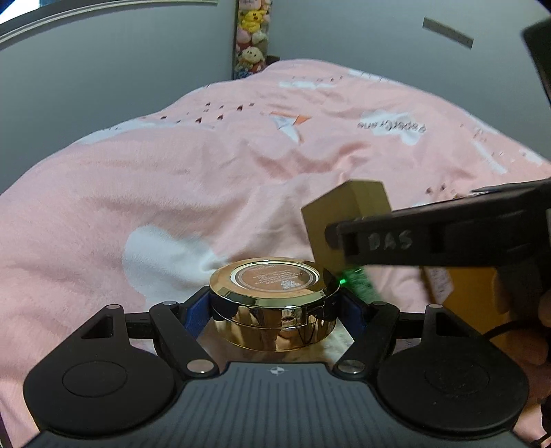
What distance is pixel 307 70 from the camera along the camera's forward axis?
2.859 ft

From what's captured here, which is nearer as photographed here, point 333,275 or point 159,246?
point 333,275

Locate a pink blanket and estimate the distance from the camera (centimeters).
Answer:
(207, 172), 23.5 centimeters

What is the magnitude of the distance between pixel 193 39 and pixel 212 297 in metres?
1.74

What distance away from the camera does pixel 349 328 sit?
11.3 centimetres

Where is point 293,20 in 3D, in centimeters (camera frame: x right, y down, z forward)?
(12.8, -161.6, 149.1)

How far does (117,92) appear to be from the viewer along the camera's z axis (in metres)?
0.94

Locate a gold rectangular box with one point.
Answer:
(331,221)

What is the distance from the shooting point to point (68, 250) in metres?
0.11

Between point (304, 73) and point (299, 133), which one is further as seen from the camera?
point (304, 73)

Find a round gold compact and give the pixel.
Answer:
[274,303]

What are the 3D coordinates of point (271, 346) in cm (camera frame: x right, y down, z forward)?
(-0.3, 5.3, 11.0)

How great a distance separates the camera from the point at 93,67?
739mm

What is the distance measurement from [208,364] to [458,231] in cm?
8.3

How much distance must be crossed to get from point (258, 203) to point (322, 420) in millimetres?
220

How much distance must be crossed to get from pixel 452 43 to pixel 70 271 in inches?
89.24

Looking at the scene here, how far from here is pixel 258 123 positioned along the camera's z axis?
0.40m

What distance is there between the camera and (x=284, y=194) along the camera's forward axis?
26.7cm

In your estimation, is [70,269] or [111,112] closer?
[70,269]

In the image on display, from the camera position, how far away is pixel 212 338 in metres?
0.15
